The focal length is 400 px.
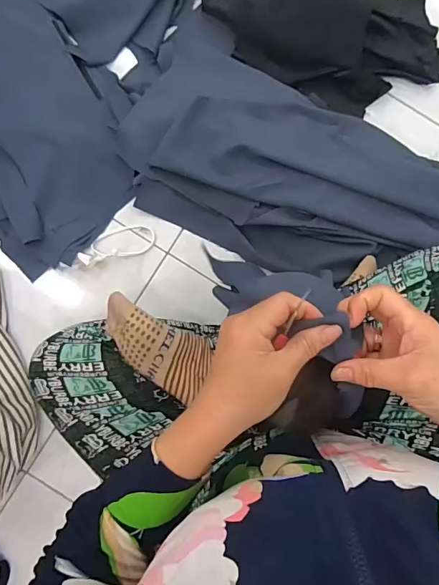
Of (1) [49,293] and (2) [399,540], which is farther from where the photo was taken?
(1) [49,293]

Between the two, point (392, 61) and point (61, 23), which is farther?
point (61, 23)

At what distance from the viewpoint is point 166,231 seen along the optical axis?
63.8cm

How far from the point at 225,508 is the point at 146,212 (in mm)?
474

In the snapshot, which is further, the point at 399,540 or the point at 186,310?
the point at 186,310

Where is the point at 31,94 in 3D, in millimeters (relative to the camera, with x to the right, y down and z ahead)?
(-285, -301, 648)

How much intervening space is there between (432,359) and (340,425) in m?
0.22

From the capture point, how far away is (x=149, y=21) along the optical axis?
0.66 meters

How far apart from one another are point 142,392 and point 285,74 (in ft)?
1.68

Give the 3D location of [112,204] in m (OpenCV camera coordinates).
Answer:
(-0.178, -0.146, 0.692)

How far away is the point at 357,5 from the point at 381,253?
355 mm

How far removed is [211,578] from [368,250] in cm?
49.9

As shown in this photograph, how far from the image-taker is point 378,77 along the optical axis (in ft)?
2.02

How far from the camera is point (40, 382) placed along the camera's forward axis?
0.50m

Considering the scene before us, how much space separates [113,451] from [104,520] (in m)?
0.20

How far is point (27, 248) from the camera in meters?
0.63

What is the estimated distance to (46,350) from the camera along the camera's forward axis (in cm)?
50.9

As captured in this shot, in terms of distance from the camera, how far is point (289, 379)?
28.0 cm

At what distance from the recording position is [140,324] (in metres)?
0.48

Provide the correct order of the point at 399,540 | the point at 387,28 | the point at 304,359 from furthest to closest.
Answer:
the point at 387,28 → the point at 304,359 → the point at 399,540

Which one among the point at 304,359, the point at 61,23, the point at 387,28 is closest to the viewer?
the point at 304,359

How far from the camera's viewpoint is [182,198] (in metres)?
0.62

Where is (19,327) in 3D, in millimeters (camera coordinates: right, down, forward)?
(-309, 55, 639)
